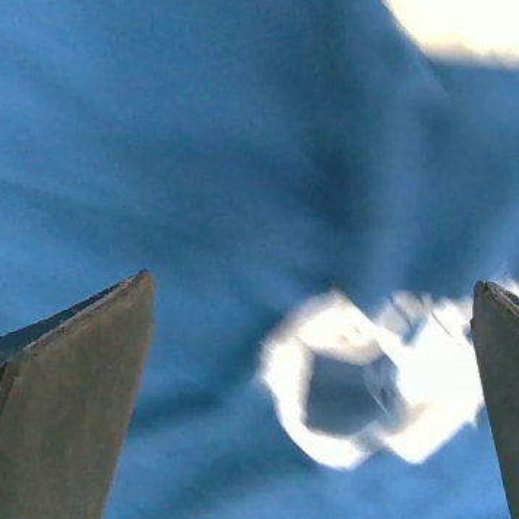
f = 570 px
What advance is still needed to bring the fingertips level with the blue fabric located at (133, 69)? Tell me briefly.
Roughly 2.5 inches.
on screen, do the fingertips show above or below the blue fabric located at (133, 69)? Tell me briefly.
In the image, the fingertips are below the blue fabric located at (133, 69).
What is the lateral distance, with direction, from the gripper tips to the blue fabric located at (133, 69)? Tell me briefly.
2.2 inches left or so.
